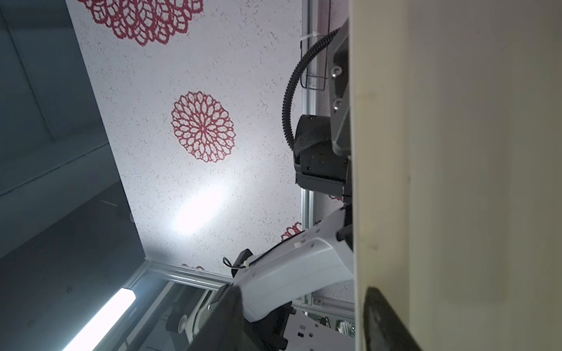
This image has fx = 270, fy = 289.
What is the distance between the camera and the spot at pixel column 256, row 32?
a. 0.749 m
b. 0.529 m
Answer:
b. 0.529 m
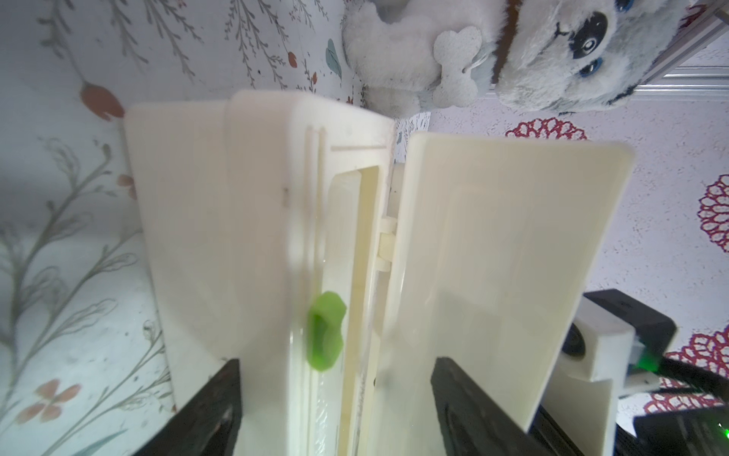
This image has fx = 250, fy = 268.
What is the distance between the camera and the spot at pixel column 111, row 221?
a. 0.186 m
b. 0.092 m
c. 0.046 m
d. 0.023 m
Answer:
b. 0.092 m
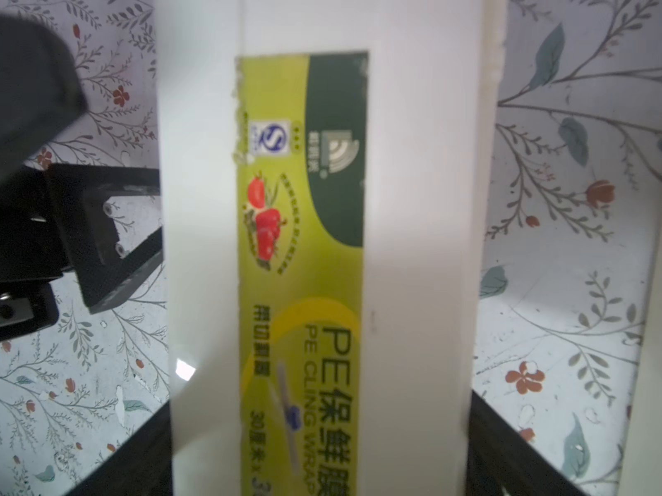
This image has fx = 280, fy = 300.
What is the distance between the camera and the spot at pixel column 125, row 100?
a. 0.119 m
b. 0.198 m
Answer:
b. 0.198 m
